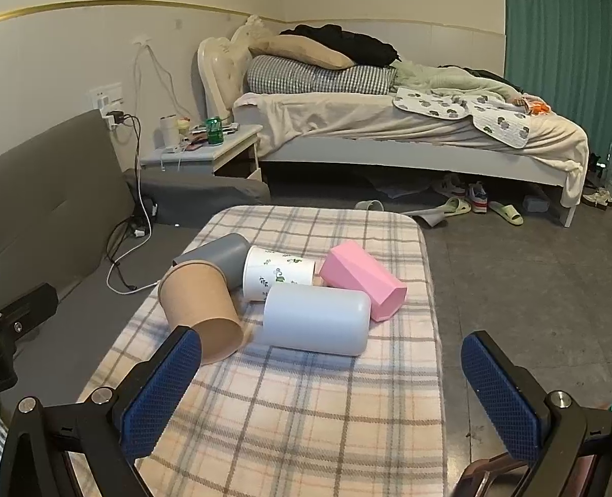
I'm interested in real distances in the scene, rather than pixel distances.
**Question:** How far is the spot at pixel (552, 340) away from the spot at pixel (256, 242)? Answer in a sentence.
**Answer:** The straight-line distance between the spot at pixel (552, 340) and the spot at pixel (256, 242) is 103.0 cm.

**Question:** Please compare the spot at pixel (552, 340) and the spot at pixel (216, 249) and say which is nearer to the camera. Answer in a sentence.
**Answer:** Checking the spot at pixel (552, 340) against the spot at pixel (216, 249), the one with less depth is the spot at pixel (216, 249).

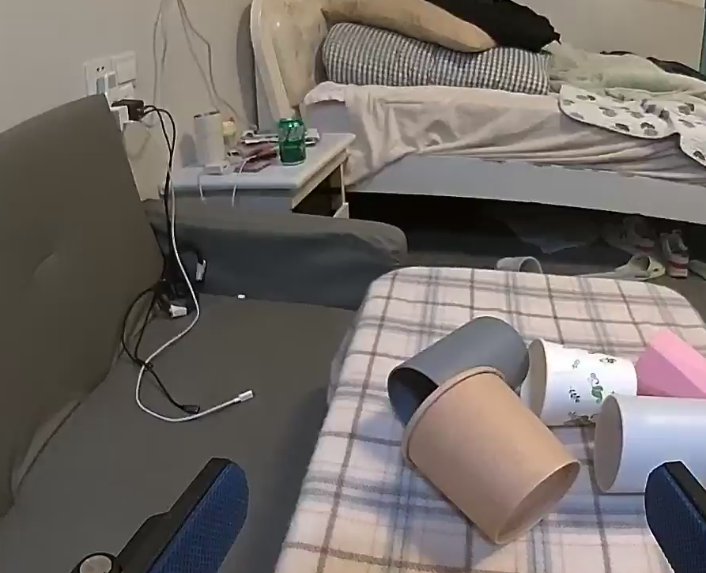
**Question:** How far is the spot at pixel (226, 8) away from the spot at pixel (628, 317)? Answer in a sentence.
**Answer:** The straight-line distance between the spot at pixel (226, 8) and the spot at pixel (628, 317) is 141.8 cm.

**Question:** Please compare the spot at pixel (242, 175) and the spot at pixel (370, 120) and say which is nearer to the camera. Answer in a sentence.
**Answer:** Checking the spot at pixel (242, 175) against the spot at pixel (370, 120), the one with less depth is the spot at pixel (242, 175).

